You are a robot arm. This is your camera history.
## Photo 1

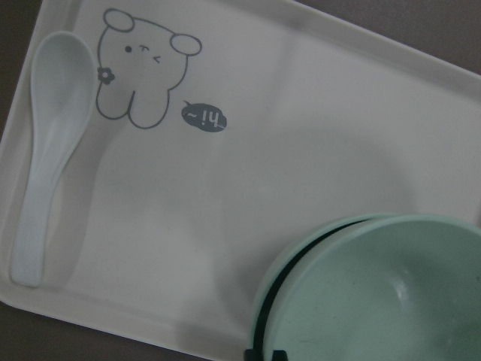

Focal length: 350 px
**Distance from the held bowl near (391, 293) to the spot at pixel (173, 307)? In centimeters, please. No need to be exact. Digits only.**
13

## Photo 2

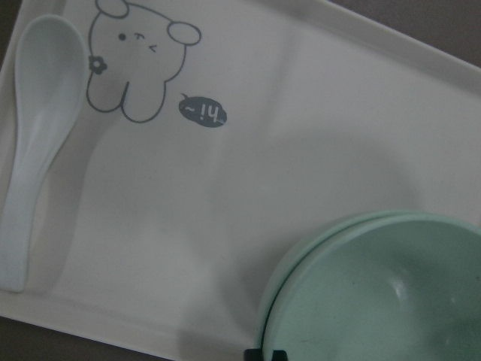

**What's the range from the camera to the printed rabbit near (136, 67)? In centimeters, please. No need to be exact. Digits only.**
20

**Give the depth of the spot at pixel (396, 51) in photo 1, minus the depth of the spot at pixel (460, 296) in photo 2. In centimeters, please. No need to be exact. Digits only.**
3

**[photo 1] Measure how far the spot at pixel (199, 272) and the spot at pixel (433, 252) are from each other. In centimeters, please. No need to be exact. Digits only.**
14

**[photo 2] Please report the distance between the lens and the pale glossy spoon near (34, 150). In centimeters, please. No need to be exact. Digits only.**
18

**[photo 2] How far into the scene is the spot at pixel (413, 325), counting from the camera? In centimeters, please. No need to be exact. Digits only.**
20

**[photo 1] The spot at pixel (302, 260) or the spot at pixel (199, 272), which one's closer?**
spot at pixel (302, 260)

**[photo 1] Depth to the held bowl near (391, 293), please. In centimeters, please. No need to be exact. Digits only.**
20

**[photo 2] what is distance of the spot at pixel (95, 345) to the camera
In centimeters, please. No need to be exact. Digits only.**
21

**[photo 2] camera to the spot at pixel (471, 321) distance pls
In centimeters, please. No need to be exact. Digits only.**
19

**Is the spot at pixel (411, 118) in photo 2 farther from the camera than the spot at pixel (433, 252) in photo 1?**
yes

